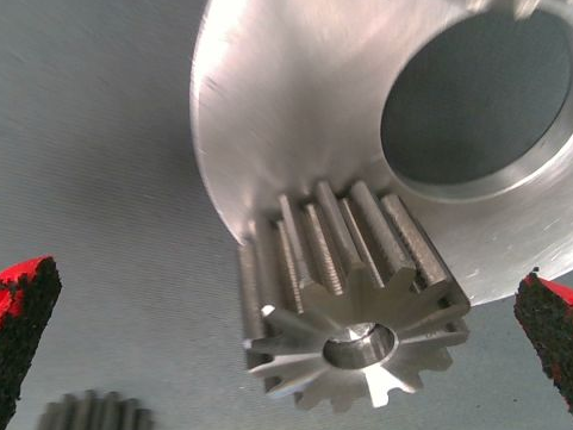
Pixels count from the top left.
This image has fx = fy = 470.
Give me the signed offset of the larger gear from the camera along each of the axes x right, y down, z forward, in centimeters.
(2.2, 2.7, 9.5)
